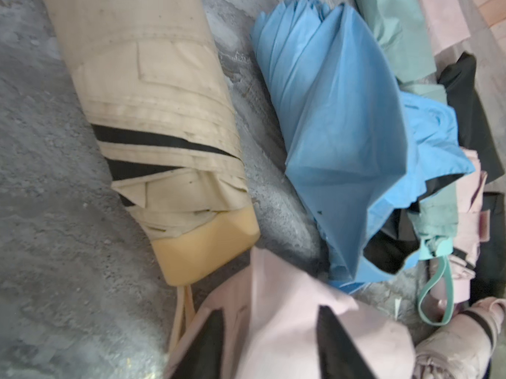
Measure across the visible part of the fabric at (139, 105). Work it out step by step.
True size ≈ 5.6 cm
Endpoints: (91, 123), (223, 77)
Size in the image = √((223 − 91)² + (123 − 77)²) = 140 px
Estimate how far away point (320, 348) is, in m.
0.084
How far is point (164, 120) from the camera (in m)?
0.096
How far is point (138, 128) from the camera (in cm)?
9.3
